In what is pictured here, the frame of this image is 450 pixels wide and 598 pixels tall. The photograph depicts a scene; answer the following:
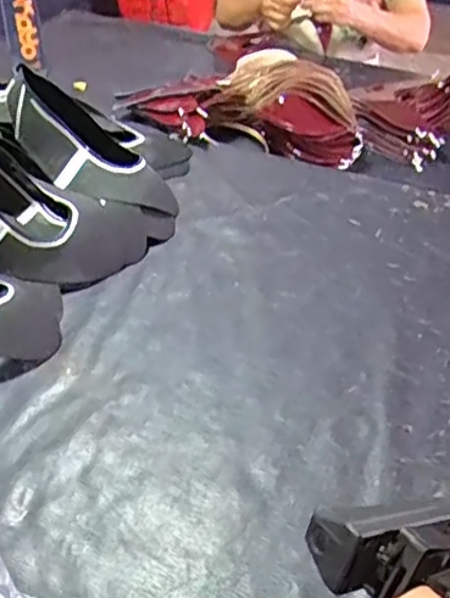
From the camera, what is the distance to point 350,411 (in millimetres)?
725

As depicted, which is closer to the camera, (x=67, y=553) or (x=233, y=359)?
(x=67, y=553)

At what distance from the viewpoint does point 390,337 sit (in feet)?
2.618

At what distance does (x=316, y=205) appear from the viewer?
102.2 centimetres

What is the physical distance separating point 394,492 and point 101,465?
281 mm

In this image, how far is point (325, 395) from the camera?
0.745m

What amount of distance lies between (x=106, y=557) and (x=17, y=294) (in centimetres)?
34.5

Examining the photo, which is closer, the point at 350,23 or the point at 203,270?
the point at 203,270

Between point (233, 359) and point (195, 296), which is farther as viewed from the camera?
point (195, 296)

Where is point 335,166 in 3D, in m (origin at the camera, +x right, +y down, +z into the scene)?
(0.178, -0.212, 1.144)

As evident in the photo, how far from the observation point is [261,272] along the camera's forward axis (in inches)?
36.01

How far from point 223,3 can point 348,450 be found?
4.463 ft

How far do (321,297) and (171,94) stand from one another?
553mm

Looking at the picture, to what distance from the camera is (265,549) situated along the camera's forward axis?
1.985 feet

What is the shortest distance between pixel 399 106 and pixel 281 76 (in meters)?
0.210

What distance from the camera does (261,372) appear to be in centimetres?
77.7

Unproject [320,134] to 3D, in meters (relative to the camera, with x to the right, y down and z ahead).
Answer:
(0.150, -0.258, 1.127)

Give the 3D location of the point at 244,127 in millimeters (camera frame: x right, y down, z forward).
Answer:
(34, -301, 1258)

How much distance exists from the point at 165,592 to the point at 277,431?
20.0 cm

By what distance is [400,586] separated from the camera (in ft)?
0.946

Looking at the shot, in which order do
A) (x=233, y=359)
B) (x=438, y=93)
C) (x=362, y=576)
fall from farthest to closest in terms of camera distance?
1. (x=438, y=93)
2. (x=233, y=359)
3. (x=362, y=576)

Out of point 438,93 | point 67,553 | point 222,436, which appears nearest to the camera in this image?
point 67,553

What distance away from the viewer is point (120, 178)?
3.182ft
